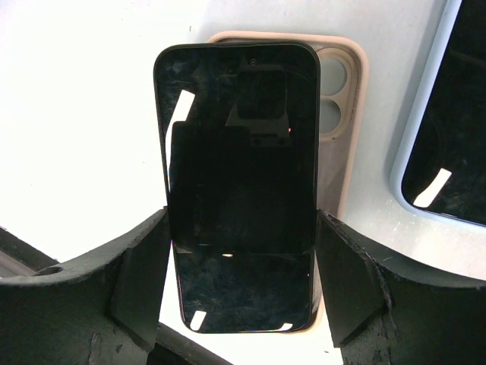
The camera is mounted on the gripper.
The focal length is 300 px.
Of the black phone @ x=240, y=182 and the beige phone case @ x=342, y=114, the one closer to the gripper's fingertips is the black phone.
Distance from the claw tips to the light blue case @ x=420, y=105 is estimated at 9.4 centimeters.
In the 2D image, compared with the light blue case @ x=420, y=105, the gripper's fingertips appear lower.
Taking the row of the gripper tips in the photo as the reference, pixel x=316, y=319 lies below it.
